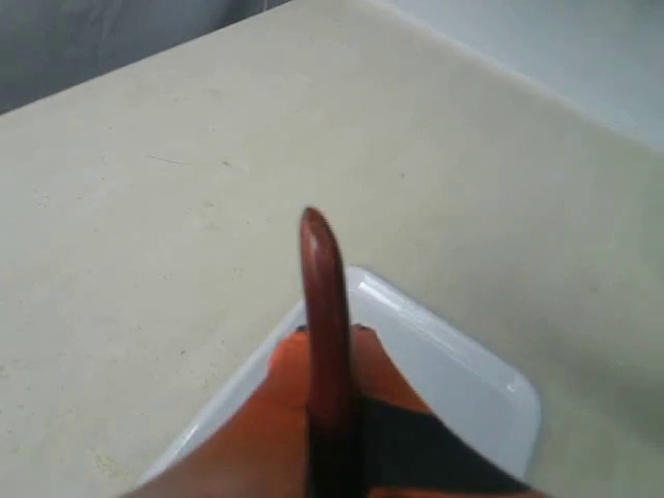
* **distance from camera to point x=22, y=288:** 14in.
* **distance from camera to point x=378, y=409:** 3in.
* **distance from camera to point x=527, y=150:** 25in.
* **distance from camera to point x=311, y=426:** 3in.
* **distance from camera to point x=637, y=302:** 20in.
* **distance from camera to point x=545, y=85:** 29in.
